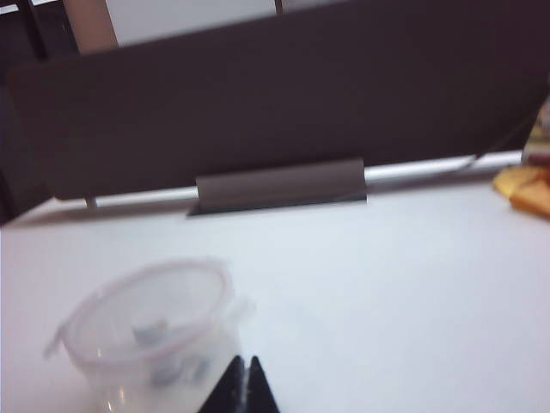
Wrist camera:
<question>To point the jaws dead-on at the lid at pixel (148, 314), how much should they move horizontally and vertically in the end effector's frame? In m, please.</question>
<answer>0.136 metres left and 0.235 metres down</answer>
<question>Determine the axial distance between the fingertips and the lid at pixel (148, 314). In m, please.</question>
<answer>~0.230 metres</answer>
